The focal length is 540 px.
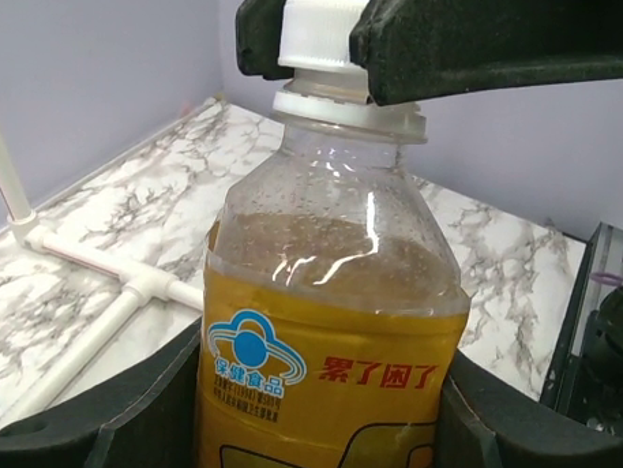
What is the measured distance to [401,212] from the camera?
100mm

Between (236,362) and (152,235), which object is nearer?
(236,362)

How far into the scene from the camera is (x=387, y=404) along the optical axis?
0.305 ft

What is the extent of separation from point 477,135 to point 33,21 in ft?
2.15

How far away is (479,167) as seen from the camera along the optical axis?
90.2 centimetres

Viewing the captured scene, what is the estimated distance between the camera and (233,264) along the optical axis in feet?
0.31

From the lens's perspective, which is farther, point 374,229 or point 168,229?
point 168,229

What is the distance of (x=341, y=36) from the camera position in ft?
0.31

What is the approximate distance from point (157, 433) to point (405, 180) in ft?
0.21

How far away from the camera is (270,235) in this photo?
94mm

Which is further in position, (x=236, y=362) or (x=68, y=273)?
(x=68, y=273)

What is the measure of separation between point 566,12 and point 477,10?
2.5cm

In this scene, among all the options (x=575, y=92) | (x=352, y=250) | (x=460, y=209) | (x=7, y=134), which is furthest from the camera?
(x=460, y=209)

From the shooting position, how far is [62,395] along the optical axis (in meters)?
0.56

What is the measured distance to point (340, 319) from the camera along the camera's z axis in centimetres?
8.8

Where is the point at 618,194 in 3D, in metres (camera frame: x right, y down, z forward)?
(0.479, -0.062, 0.810)

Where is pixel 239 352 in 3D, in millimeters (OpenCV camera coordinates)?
(-13, 21, 94)

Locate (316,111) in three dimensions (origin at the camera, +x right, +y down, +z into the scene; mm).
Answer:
(1, -22, 99)

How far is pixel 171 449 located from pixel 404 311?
5.0 centimetres

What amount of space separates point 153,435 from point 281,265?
0.04m

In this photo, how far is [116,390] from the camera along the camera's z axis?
0.09m

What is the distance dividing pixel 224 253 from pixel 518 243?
0.79 m

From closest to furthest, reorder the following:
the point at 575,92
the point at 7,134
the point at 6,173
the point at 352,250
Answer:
the point at 352,250 < the point at 6,173 < the point at 7,134 < the point at 575,92
